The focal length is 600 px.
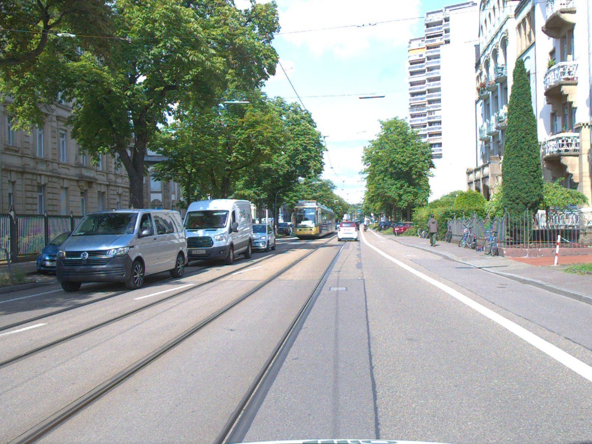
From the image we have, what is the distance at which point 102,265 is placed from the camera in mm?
14203

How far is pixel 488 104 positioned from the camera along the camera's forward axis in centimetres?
5109

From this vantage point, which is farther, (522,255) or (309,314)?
(522,255)

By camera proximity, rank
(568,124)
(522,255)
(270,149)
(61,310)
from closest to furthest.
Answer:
1. (61,310)
2. (522,255)
3. (568,124)
4. (270,149)

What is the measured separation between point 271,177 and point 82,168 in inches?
1315

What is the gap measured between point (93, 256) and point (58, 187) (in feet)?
96.8

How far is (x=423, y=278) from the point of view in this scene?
1562cm

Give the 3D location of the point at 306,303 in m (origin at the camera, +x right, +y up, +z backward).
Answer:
(0.20, -1.45, -11.20)

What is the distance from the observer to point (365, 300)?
11515 millimetres

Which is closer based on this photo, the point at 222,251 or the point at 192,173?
the point at 222,251

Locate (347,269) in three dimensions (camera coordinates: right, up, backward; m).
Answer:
(1.60, -1.42, -18.67)

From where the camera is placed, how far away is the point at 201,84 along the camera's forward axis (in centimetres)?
3116

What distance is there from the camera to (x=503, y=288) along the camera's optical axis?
1321cm

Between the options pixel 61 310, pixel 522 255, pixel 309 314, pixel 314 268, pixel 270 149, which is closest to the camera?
pixel 309 314

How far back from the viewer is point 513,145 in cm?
2354

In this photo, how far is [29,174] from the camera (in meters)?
37.7

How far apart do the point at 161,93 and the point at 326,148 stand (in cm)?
5515

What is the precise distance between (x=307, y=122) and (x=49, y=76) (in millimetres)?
58373

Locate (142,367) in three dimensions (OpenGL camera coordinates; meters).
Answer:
(-1.66, -1.50, -6.56)

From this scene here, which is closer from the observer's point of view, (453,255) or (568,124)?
(453,255)

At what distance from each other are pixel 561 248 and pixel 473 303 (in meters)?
12.7

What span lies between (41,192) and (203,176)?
10846 millimetres

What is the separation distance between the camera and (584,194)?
24479mm
